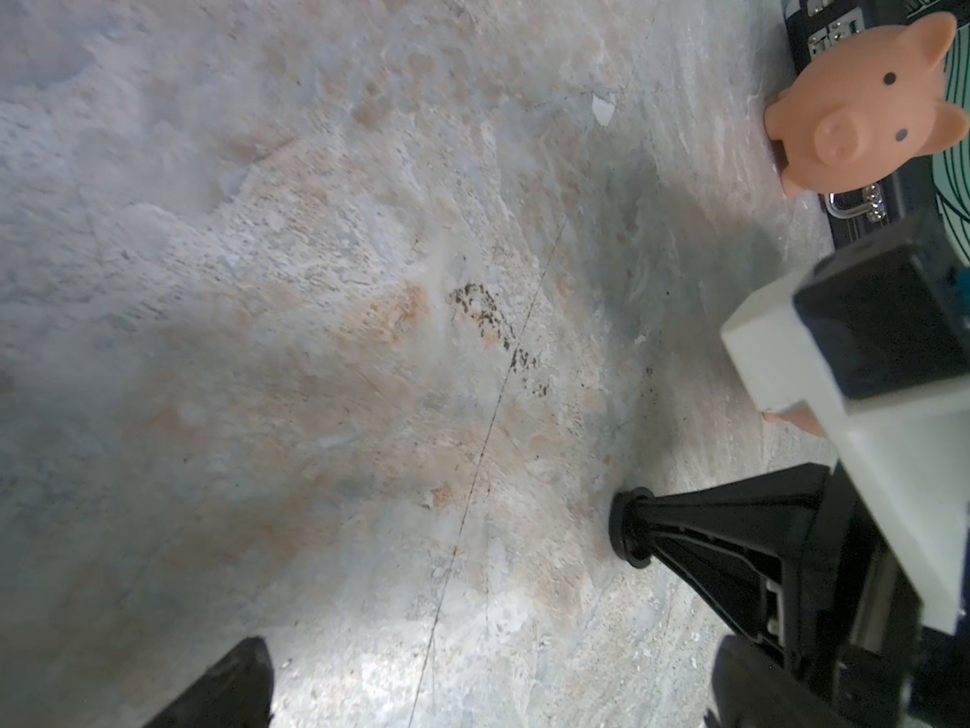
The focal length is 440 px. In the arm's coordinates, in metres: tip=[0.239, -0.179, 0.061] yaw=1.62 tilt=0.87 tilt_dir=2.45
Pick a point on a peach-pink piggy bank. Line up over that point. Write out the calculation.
Peach-pink piggy bank: at (862, 113)
Where the gripper would land: (382, 594)
Gap right in the image ≈ 0.330 m
Gap up in the image ≈ 0.272 m
Image right, in the arm's axes = (cos(yaw), sin(yaw)) = (cos(1.62), sin(1.62)) = (-0.049, 0.999)
Image up, in the arm's axes = (-sin(yaw), cos(yaw)) = (-0.999, -0.049)
Move = gap right × image right + gap up × image up = 0.330 × (-0.049, 0.999) + 0.272 × (-0.999, -0.049) = (-0.288, 0.316) m
New position = tip + move = (0.239, -0.179) + (-0.288, 0.316) = (-0.049, 0.137) m
Length of the move = √((-0.288)² + 0.316²) = 0.428 m
Lined up already (within 0.02 m)? 0.428 ≥ 0.02, so no
